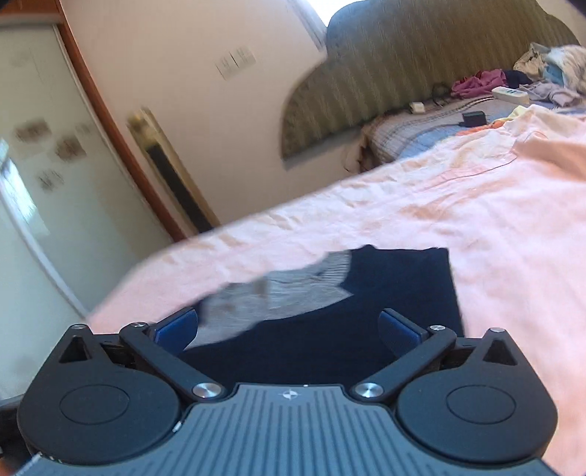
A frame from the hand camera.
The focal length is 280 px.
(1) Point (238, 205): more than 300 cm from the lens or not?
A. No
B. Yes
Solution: A
